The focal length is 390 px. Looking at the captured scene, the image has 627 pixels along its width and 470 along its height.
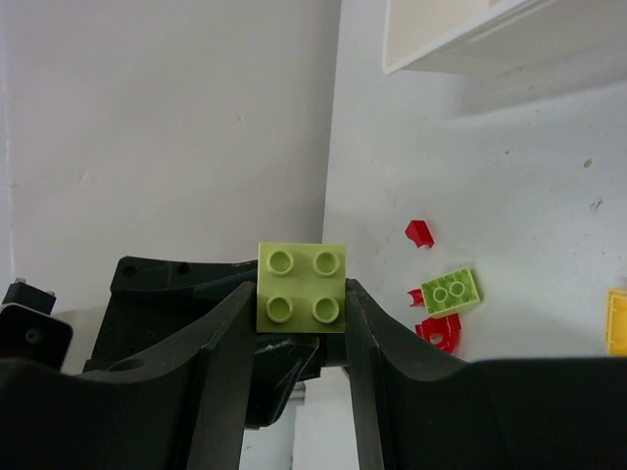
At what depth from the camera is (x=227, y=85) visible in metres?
0.726

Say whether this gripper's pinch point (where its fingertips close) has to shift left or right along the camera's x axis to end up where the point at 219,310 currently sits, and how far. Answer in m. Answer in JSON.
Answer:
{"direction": "left", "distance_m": 0.022}

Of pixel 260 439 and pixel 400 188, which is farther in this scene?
pixel 260 439

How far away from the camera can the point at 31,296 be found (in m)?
0.217

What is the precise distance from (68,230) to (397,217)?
0.585m

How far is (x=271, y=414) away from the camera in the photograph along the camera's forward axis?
201 millimetres

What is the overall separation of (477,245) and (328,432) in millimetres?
519

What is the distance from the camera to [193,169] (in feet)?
2.411

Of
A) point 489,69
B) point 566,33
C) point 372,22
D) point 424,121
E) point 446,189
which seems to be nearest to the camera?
point 566,33

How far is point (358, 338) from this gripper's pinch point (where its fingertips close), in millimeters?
56

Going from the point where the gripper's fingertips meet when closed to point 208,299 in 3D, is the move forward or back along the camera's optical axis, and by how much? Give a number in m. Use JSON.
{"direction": "forward", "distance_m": 0.053}

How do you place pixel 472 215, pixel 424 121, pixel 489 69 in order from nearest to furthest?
pixel 489 69
pixel 472 215
pixel 424 121

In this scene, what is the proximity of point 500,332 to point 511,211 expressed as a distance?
96 mm

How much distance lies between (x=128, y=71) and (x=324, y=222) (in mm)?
440

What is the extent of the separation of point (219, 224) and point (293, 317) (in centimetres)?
66.5

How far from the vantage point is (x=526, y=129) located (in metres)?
0.283

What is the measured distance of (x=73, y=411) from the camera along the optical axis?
4.1 centimetres

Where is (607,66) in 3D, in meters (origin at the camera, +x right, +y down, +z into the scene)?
(0.172, -0.101, 0.225)

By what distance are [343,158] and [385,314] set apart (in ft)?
1.894

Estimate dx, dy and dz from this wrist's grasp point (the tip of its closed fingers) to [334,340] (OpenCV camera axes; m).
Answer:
(0.031, 0.118, 0.369)

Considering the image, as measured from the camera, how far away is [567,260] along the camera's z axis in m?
0.248

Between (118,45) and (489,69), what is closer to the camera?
(489,69)

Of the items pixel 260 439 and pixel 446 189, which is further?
pixel 260 439

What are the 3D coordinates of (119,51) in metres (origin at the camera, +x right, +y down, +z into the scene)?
(-0.340, -0.323, 0.663)

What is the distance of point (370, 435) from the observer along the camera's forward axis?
0.075 metres

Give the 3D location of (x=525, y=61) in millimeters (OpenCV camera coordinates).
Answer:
(145, -122, 264)

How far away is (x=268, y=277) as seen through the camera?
0.135 meters
